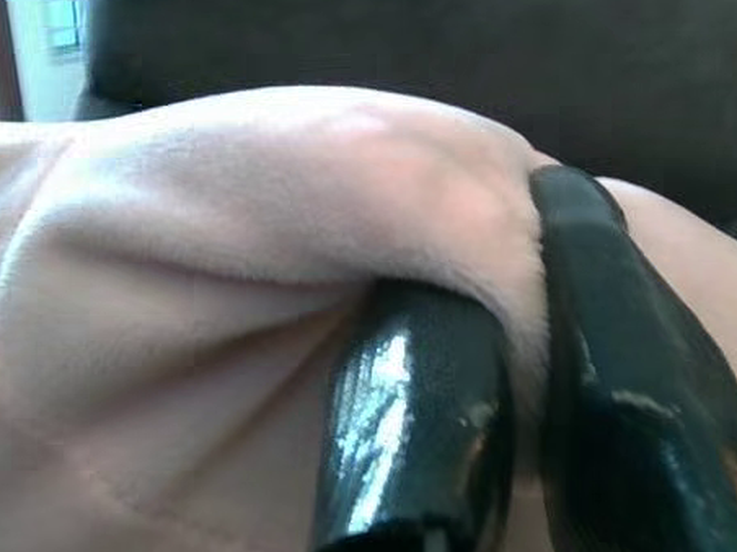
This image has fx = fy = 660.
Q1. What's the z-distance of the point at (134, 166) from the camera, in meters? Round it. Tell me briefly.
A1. 0.08 metres, roughly.

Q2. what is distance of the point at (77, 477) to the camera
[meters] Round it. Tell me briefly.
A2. Somewhere near 0.08 metres.

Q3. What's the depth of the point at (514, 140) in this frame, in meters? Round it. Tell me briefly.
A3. Approximately 0.09 metres.

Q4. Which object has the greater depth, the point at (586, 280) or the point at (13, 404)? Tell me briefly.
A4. The point at (13, 404) is farther.

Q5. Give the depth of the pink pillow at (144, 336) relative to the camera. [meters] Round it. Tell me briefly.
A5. It's about 0.08 metres away.

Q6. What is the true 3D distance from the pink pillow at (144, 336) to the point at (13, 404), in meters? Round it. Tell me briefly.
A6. Around 0.02 metres, point to point.

